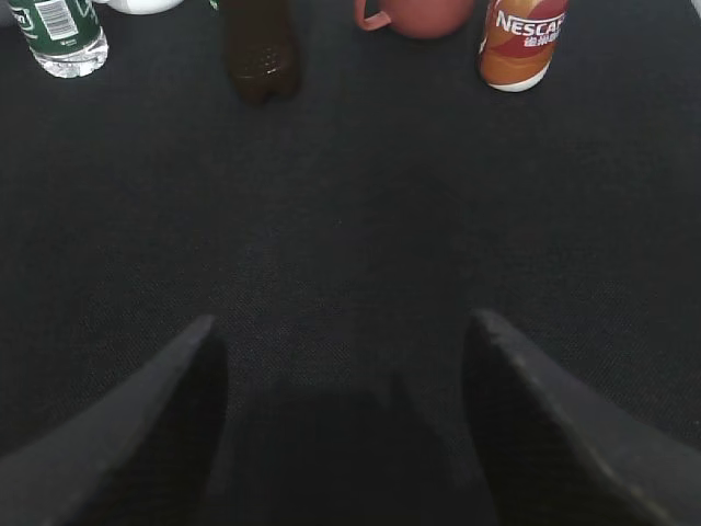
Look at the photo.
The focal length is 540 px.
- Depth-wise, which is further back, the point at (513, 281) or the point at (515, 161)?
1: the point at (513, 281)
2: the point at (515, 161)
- 2: the point at (515, 161)
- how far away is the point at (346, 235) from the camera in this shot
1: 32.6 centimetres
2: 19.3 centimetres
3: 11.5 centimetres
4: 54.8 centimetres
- 1: 32.6 centimetres
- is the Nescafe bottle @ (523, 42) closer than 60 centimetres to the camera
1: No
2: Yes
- 2: Yes
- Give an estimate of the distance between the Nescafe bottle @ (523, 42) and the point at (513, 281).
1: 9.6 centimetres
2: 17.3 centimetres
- 2: 17.3 centimetres
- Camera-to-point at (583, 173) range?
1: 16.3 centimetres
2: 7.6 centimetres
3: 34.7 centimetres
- 3: 34.7 centimetres
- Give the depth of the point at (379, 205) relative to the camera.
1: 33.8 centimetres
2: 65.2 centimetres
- 1: 33.8 centimetres
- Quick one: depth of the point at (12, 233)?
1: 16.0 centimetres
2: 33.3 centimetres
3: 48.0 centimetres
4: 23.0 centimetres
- 2: 33.3 centimetres
